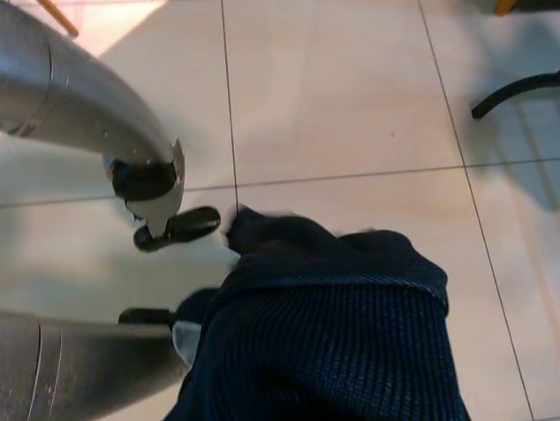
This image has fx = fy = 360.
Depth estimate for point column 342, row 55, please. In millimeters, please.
Approximately 916 millimeters
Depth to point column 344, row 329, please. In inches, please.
Approximately 3.0 inches
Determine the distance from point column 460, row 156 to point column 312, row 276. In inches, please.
Approximately 34.7 inches
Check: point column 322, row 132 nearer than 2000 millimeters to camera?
Yes
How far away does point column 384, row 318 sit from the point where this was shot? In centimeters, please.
Approximately 7.9 centimeters
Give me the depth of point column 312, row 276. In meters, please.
Approximately 0.088 meters
